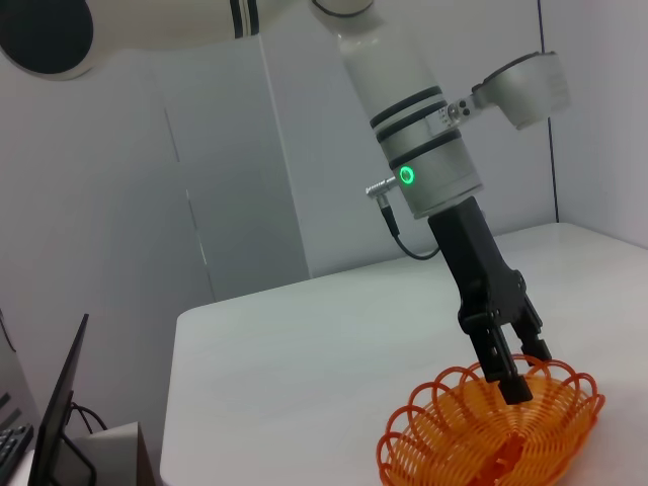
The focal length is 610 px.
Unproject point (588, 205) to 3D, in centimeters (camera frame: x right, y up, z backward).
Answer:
(36.4, 5.6, -87.2)

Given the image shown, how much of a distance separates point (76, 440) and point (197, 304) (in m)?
0.39

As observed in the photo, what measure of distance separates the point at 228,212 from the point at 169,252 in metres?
0.15

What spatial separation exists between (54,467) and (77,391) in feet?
1.84

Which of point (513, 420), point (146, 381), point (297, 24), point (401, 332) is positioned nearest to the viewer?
point (513, 420)

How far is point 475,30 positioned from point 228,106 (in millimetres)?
547

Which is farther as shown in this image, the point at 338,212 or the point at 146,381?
the point at 146,381

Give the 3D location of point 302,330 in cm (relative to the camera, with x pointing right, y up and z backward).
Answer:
(-3.4, -10.4, -73.7)

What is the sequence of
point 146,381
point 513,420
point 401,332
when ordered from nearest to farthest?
1. point 513,420
2. point 401,332
3. point 146,381

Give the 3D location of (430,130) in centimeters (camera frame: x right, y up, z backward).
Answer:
(6.9, 7.8, -42.0)

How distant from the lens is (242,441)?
20.76 inches

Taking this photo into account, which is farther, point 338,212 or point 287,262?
point 287,262

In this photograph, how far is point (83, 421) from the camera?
1.28m

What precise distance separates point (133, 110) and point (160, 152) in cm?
9.3

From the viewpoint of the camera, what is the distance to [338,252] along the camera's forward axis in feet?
3.04

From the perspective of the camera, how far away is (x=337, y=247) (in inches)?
36.37

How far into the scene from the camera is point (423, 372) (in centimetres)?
58.2

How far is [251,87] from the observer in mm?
1220

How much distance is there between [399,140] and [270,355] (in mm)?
343

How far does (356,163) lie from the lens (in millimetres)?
889

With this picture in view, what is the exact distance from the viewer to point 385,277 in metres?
0.86

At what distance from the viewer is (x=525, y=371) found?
553mm

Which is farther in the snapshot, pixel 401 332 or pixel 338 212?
pixel 338 212
